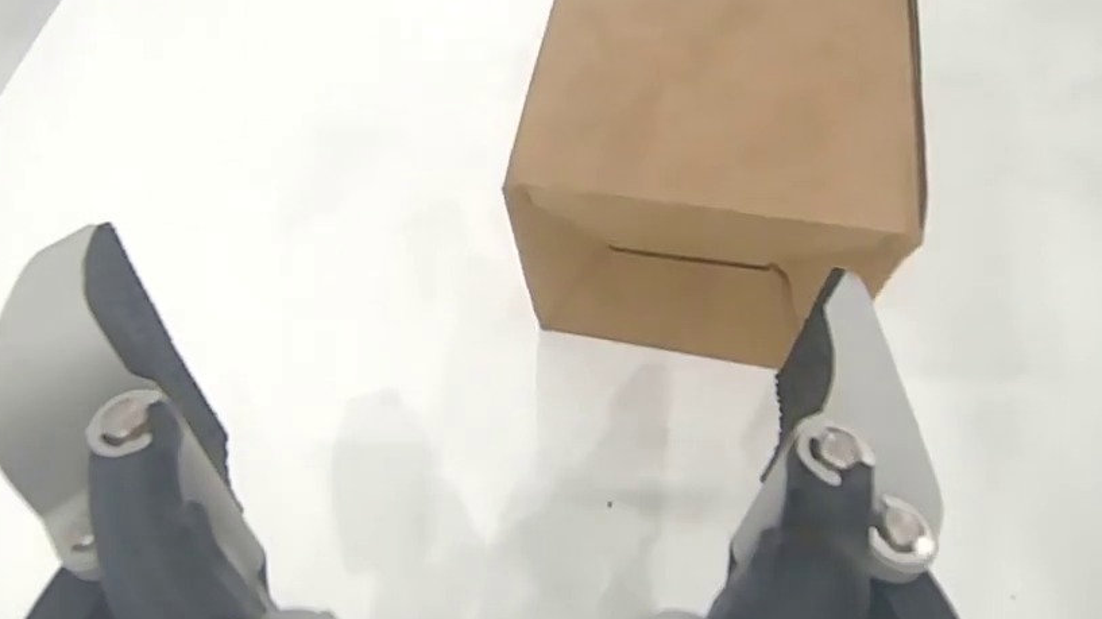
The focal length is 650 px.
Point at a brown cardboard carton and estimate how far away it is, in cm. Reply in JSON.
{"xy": [719, 142], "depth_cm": 12.9}
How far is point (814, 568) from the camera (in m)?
0.068
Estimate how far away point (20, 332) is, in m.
0.079
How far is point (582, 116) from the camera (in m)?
0.140
